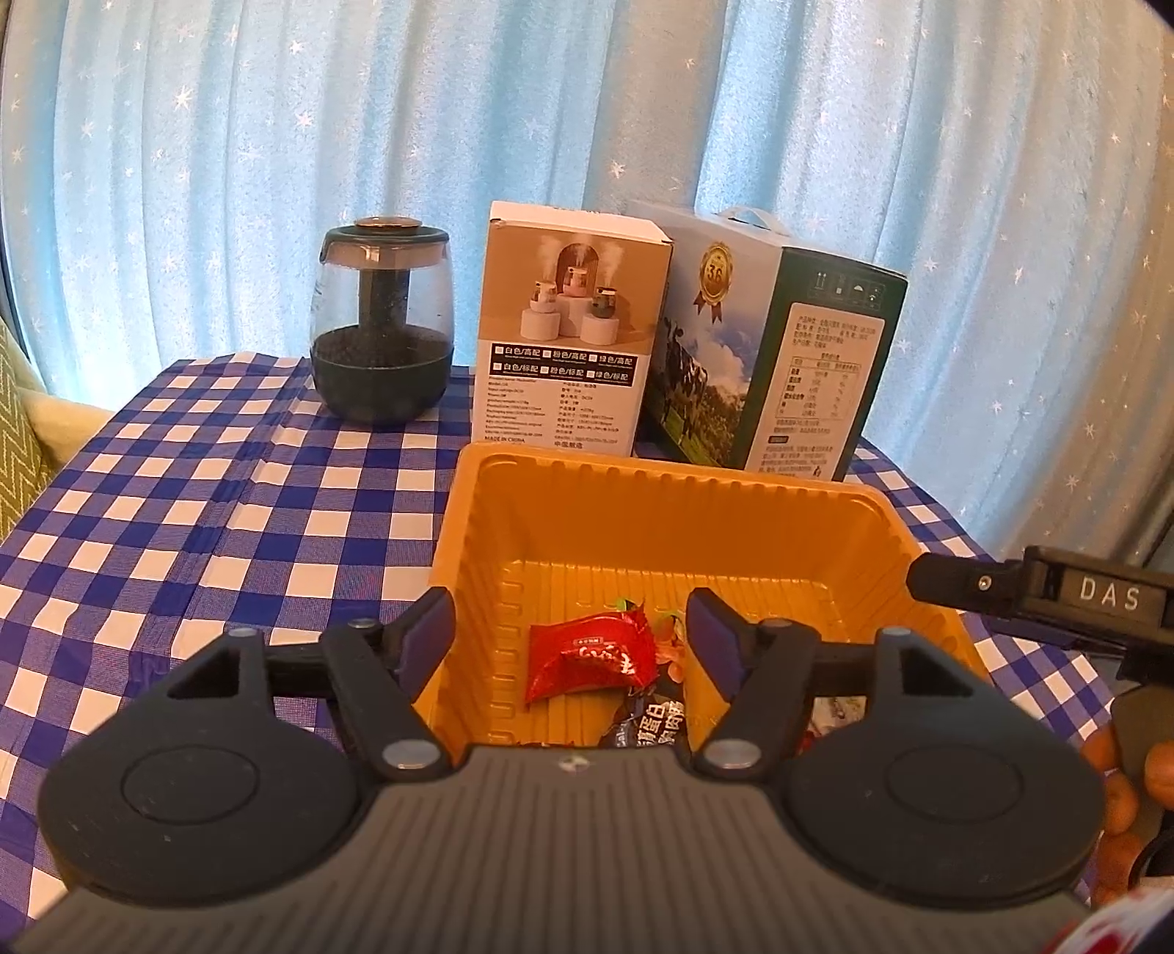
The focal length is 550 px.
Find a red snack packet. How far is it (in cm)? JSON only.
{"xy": [591, 654], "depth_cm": 23.4}
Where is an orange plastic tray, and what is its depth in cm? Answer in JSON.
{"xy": [661, 485], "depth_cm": 30.6}
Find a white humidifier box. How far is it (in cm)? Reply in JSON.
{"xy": [573, 323], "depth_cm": 38.7}
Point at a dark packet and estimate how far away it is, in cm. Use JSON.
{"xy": [654, 723], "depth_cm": 21.8}
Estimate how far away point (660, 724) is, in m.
0.217
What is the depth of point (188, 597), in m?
0.246
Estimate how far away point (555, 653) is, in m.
0.238
